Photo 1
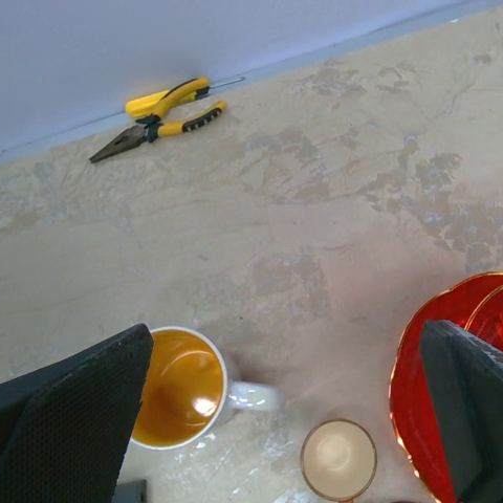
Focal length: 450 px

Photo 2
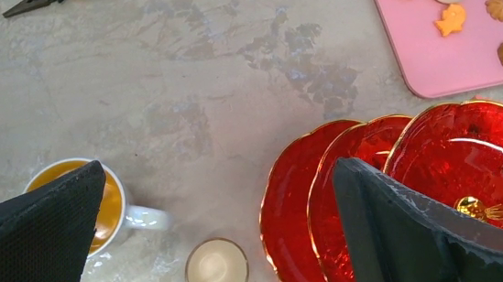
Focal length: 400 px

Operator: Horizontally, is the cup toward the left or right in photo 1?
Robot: right
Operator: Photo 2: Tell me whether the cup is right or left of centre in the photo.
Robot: left
